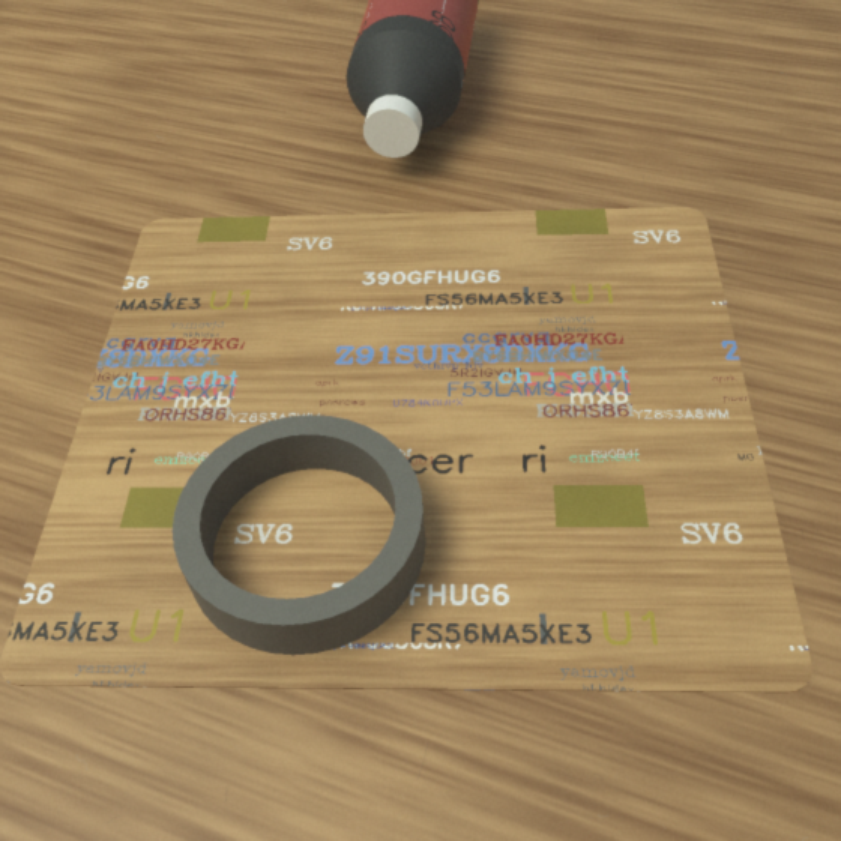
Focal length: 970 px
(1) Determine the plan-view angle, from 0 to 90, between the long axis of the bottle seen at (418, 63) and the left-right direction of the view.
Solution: 82 deg
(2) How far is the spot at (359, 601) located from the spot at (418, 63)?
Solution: 31cm
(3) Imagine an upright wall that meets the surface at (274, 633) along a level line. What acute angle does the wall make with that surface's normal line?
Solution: 90 deg
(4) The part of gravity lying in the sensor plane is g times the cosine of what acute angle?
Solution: 51 deg
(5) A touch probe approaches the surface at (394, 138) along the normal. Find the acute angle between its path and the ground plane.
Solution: 0 deg
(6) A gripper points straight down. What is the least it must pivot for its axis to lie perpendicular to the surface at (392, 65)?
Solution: 33 deg
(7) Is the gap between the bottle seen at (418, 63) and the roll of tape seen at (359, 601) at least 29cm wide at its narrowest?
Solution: no
